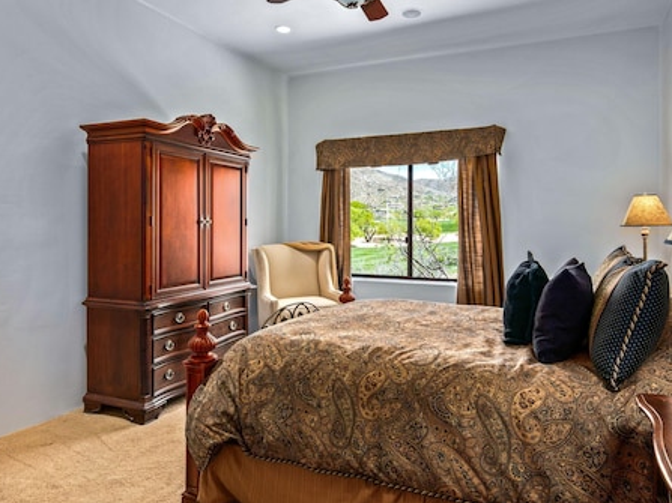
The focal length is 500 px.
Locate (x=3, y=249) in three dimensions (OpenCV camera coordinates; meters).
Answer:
(-1.90, -0.02, 2.99)

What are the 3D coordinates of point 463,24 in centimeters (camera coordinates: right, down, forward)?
(107, -190, 404)

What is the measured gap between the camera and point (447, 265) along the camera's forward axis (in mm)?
4923

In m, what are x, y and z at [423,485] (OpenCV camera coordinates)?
(0.30, 0.79, 1.71)

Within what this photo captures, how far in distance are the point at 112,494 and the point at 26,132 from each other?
6.92 feet

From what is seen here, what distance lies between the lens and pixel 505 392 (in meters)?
1.60

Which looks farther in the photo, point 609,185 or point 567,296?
point 609,185

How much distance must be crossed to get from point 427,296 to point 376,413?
3.23m

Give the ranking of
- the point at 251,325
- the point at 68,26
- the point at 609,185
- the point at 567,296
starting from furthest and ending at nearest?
the point at 251,325
the point at 609,185
the point at 68,26
the point at 567,296

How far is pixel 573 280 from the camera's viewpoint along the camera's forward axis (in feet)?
5.99

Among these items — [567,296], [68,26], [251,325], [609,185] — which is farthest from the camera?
[251,325]

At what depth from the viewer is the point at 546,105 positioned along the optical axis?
4345 millimetres

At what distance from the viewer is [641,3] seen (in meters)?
3.57

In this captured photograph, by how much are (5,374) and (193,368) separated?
1.58 meters

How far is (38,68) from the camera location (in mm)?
3114

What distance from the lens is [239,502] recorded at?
2123mm

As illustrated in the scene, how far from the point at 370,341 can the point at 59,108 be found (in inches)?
102

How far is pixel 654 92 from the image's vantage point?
13.1ft

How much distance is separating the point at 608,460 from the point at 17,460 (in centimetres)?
279

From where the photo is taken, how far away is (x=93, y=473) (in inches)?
101

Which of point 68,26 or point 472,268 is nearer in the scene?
point 68,26

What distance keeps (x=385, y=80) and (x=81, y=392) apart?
12.4 ft

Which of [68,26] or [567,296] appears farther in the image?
[68,26]
